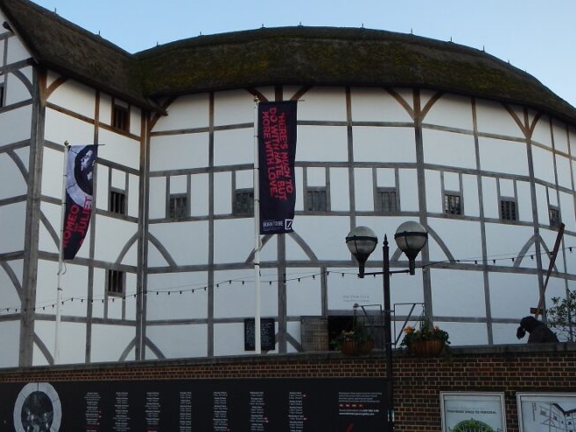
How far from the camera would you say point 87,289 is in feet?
75.9

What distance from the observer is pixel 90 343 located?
22951 millimetres

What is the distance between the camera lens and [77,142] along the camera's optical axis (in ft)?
78.9

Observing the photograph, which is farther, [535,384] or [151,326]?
[151,326]

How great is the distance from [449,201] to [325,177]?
168 inches

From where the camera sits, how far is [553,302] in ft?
84.6

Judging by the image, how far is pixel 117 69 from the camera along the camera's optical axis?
2692 centimetres

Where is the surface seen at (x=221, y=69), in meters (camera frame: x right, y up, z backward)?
(-2.38, 5.19, -26.55)

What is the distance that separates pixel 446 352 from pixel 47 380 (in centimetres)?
866

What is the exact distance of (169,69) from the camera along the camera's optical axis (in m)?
27.6

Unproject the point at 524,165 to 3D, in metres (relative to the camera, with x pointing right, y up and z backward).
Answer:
(8.39, 1.79, -26.86)

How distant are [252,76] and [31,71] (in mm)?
7205

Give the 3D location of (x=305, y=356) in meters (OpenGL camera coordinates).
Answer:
(0.30, -2.40, -12.81)

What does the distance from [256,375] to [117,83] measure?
15.3 metres

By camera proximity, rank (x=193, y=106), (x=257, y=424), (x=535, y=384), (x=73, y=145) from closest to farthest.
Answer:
(x=535, y=384), (x=257, y=424), (x=73, y=145), (x=193, y=106)

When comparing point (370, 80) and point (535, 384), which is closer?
point (535, 384)

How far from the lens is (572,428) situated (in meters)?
10.7

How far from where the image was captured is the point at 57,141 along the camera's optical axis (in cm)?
2332

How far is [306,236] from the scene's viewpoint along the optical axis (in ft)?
80.0

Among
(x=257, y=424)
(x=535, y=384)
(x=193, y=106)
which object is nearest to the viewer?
(x=535, y=384)

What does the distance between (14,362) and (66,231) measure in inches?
158

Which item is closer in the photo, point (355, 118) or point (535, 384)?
point (535, 384)

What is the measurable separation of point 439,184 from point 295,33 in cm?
819
